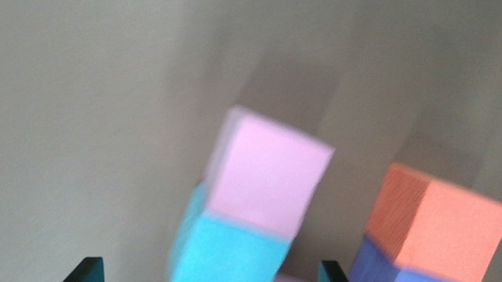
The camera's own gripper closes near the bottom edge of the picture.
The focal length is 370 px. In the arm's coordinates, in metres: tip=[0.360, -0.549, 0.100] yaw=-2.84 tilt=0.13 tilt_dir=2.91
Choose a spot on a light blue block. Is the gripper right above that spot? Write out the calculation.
Light blue block: at (227, 264)
Going straight down, the gripper lands at: (207, 231)
Offset right in the picture: about 0.012 m
Offset up in the picture: about -0.022 m
Picture right, in the arm's axes = (cos(yaw), sin(yaw)) = (cos(-2.84), sin(-2.84)) = (-0.955, -0.297)
Picture up, in the arm's axes = (-sin(yaw), cos(yaw)) = (0.297, -0.955)
Move = offset right * picture right + offset up * picture up = 0.012 * (-0.955, -0.297) + (-0.022) * (0.297, -0.955) = (-0.018, 0.017) m
Goal = tip + move = (0.360, -0.549) + (-0.018, 0.017) = (0.342, -0.532) m
Distance to move = sqrt((-0.018)^2 + 0.017^2) = 0.025 m
Lined up (within 0.02 m)? 0.025 >= 0.02, so no
